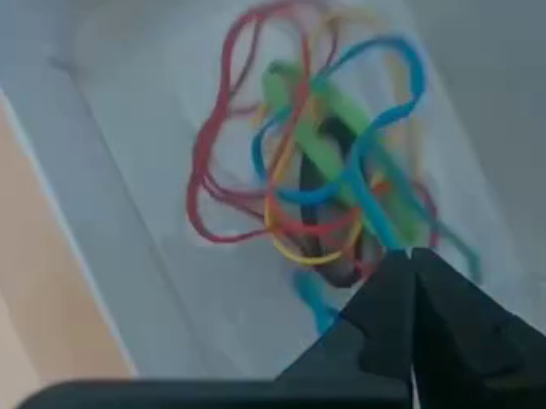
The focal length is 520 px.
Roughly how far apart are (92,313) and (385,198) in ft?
0.371

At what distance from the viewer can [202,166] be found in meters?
0.196

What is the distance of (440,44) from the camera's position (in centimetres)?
19.2

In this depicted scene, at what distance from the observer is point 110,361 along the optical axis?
0.199 m

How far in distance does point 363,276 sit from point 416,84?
2.96 inches

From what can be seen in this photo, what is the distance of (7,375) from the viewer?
20.0 centimetres

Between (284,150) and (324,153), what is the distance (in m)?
0.016

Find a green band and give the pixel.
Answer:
(350,153)

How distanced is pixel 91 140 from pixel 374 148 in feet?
0.325

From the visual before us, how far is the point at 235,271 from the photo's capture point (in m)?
0.196

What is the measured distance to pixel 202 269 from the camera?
19.6 cm

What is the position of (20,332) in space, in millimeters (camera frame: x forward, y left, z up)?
(200, 88, -45)

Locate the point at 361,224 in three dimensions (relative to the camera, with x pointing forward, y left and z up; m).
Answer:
(0.183, -0.032, -0.007)

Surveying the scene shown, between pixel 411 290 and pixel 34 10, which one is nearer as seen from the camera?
pixel 411 290

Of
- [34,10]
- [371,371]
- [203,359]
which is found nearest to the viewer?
[371,371]

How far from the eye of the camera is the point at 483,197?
192 mm

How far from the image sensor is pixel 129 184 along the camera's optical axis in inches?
7.80

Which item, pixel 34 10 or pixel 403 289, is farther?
pixel 34 10
